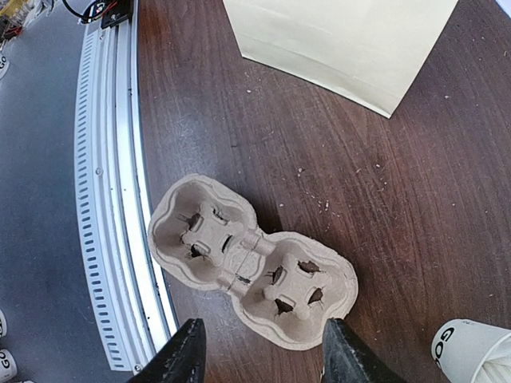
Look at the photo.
### If a pointer landed on the white cup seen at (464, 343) when it was meant for the brown cardboard cup carrier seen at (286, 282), which direction would correct it, left or right?
left

### Which gripper side, left or right, should face away from the white cup for a sideways push, as the camera sees it?
left

### If a spotlight crossed the photo starting at the right edge, would it light the white paper bag seen at (364, 49) before or after lighting the centre?
before

### Is a right pan the correct fix for the white paper bag seen at (364, 49) being off-centre?
yes

